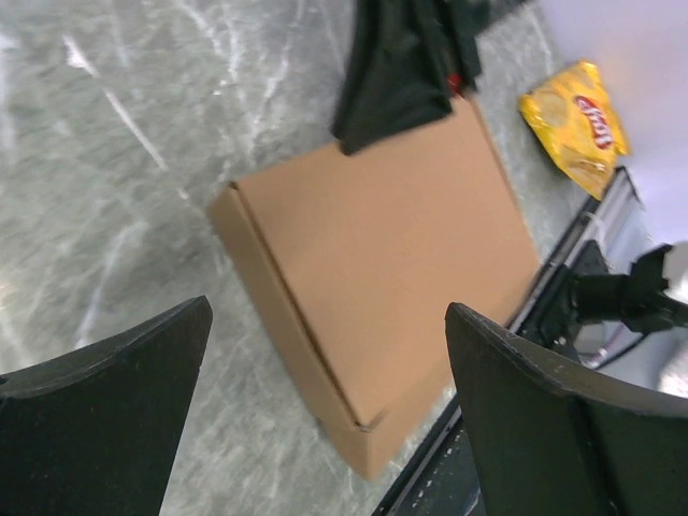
depth to the spot at column 332, row 404	29.2 cm
camera range gap the spot at column 521, row 288 over the spot at column 90, row 374	33.7 cm
the spot at column 391, row 192 observed depth	32.1 cm
depth reading for the spot at column 343, row 404	28.4 cm
estimated depth of the spot at column 56, row 92	26.0 cm
